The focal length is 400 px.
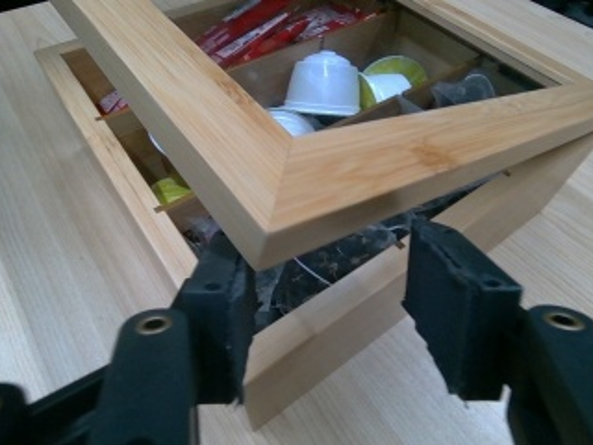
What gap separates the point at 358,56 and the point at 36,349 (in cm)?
25.7

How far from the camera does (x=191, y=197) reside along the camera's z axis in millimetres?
167

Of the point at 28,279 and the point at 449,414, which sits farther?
the point at 28,279

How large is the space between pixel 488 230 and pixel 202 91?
15.9cm

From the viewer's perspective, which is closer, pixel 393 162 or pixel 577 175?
pixel 393 162

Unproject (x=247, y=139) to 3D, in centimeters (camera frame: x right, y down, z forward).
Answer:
(-1.1, -1.9, 9.2)

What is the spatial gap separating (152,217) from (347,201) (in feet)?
0.34

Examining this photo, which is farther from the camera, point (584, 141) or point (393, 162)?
point (584, 141)

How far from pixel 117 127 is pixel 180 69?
10.9 centimetres

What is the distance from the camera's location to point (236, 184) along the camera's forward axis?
0.08m

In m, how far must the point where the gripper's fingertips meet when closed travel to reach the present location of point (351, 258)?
0.05

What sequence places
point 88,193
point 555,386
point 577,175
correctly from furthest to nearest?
point 577,175, point 88,193, point 555,386

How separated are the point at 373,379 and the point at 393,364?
0.01 metres

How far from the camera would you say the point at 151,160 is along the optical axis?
0.743 ft

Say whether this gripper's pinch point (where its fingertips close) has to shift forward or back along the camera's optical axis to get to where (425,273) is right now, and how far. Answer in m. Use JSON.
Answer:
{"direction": "back", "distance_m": 0.025}

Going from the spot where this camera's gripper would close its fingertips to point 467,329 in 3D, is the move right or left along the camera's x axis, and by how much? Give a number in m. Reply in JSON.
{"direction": "right", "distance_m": 0.021}

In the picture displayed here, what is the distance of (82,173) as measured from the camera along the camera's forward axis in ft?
0.90

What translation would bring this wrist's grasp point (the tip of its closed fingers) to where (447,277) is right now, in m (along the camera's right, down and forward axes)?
(0.020, 0.004, -0.035)

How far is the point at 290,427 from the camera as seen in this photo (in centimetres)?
18.4

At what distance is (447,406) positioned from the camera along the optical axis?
0.630 feet

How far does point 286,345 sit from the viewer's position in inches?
5.19

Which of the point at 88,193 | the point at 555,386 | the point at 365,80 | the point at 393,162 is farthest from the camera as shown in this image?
the point at 88,193

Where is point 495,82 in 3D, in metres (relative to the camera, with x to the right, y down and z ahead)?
(0.118, -0.083, 0.237)

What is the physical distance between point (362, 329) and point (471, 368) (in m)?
0.10

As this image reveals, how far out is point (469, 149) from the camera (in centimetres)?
11.7

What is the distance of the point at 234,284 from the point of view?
74 mm

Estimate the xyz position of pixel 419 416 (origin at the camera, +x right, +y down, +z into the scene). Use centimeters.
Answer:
(5.8, 9.1, 18.9)
